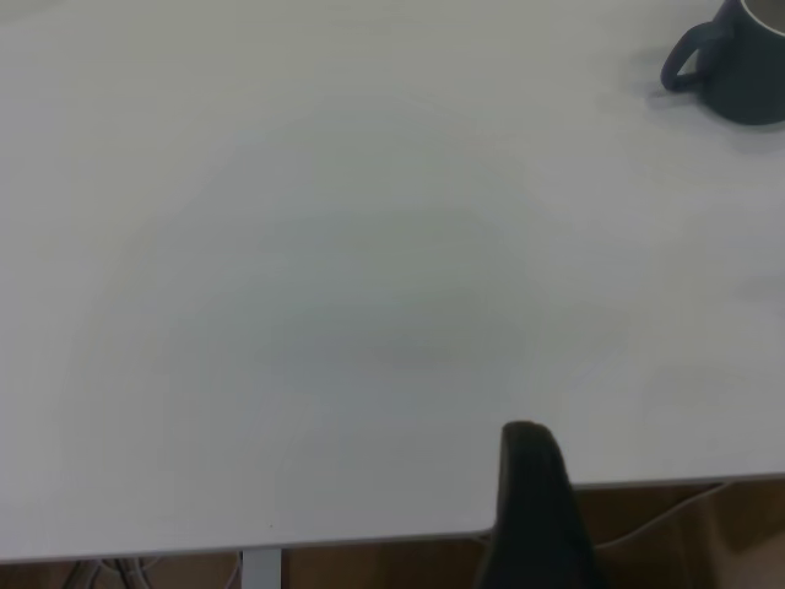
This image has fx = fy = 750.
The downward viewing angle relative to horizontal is 65°.
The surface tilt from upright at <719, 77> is 4°.
